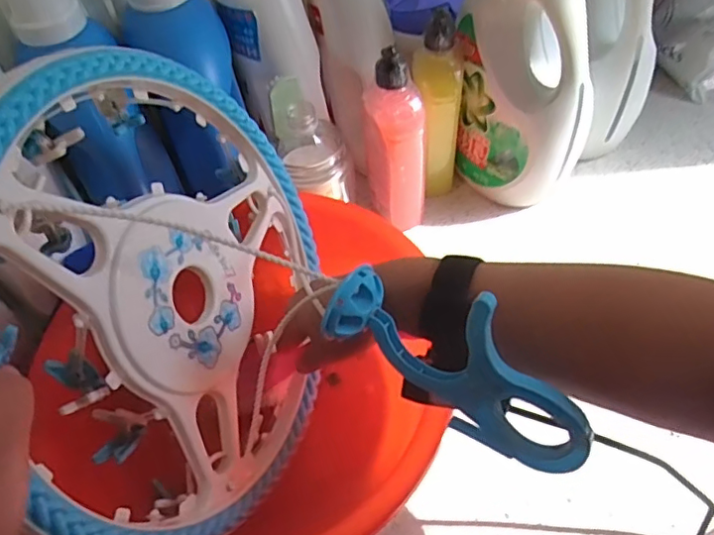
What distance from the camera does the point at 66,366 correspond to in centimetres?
36.5

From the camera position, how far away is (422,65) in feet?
1.902

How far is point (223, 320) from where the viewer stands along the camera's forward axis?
0.429m

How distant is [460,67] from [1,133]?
1.432ft

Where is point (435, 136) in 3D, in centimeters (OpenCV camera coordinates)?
(8.7, -14.5, 63.2)

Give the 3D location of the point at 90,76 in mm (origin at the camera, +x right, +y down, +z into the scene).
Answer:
(-158, -114, 340)

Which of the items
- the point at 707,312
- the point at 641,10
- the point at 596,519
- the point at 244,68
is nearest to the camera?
the point at 707,312

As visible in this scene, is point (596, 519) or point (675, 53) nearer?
point (596, 519)

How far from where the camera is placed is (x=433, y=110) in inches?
23.77

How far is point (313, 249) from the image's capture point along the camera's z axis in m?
0.542

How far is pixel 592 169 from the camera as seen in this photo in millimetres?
707

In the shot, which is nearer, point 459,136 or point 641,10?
point 641,10

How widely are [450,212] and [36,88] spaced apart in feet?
1.554

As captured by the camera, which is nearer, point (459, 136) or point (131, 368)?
point (131, 368)

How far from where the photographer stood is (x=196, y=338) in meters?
0.401

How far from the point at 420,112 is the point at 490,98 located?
84 mm

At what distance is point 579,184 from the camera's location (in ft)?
2.327

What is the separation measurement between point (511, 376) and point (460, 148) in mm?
420

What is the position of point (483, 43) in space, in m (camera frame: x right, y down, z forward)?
(0.124, -0.221, 0.562)

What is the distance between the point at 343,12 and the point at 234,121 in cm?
19.9

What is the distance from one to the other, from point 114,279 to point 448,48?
39.7 cm

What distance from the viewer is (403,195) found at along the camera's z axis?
633 millimetres

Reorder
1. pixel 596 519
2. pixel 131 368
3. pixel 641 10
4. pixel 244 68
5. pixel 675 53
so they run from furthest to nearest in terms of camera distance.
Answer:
pixel 675 53 > pixel 244 68 > pixel 641 10 > pixel 596 519 > pixel 131 368
